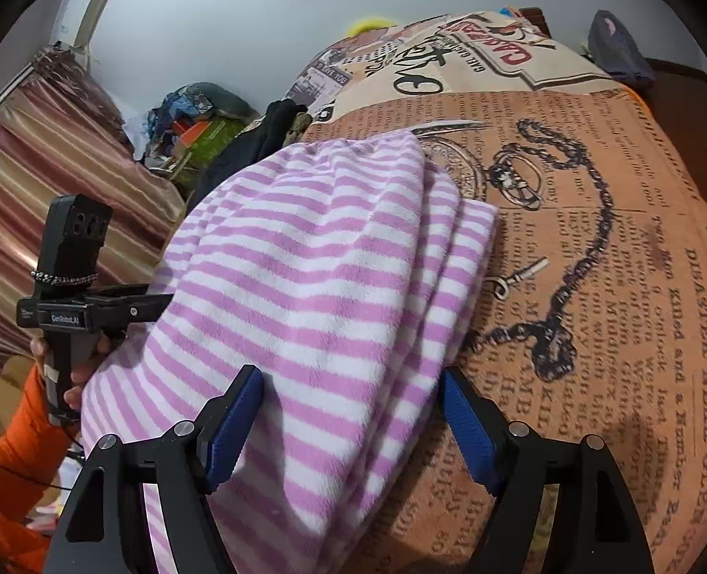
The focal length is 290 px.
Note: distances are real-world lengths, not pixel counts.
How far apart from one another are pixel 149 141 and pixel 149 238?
28.62 inches

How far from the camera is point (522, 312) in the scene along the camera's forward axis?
125 millimetres

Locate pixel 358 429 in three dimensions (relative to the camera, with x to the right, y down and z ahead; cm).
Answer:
(0.2, 4.8, 8.8)

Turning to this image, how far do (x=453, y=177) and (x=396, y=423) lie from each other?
0.560 feet

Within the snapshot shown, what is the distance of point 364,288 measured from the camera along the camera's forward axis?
11.2 cm

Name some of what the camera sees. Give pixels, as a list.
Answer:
- newsprint bedspread (636, 279)

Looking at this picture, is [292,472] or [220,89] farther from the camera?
[220,89]

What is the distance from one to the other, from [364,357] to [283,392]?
36mm

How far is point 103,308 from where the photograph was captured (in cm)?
13.4

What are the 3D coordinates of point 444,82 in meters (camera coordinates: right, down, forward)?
(0.099, -0.224, 0.244)

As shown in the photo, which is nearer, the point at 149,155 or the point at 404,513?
the point at 404,513

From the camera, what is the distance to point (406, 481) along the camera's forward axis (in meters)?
0.101

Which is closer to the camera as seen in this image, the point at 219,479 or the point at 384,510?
the point at 219,479

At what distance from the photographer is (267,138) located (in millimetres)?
369

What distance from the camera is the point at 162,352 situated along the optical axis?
13.6cm

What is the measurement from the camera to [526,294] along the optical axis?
12.9 cm

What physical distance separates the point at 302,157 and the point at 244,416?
0.609ft

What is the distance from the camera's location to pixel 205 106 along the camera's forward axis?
1.312m
